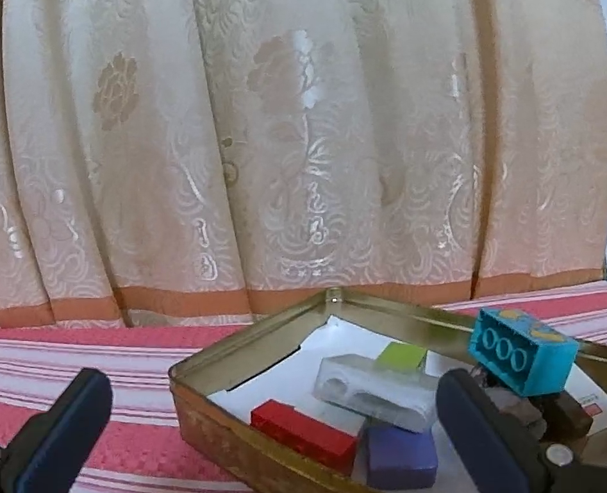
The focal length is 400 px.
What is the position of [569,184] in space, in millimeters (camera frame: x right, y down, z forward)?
(350, -83, 424)

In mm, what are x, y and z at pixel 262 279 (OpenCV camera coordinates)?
(-45, 36, 430)

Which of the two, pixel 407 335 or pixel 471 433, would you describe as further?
pixel 407 335

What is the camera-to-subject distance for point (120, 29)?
333 millimetres

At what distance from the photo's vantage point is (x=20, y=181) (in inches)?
13.28

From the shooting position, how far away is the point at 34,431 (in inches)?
2.61

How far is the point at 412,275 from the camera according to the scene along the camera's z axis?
448mm

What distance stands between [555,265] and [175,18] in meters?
0.553

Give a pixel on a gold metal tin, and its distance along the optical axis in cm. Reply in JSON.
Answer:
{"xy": [336, 489], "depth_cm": 15.1}

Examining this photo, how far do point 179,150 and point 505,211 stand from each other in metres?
0.365

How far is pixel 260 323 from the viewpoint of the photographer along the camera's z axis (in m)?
0.314

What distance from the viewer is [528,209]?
0.424m

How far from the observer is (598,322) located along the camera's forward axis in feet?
1.193

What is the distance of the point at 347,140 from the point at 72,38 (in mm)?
341

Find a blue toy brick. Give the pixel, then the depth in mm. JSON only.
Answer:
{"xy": [522, 351], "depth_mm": 190}

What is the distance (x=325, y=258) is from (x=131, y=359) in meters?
0.229

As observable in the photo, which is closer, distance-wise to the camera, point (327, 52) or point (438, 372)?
point (438, 372)

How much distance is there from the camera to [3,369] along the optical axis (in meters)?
0.305

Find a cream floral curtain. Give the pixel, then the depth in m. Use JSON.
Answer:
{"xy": [220, 79], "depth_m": 0.385}

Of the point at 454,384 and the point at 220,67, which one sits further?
the point at 220,67
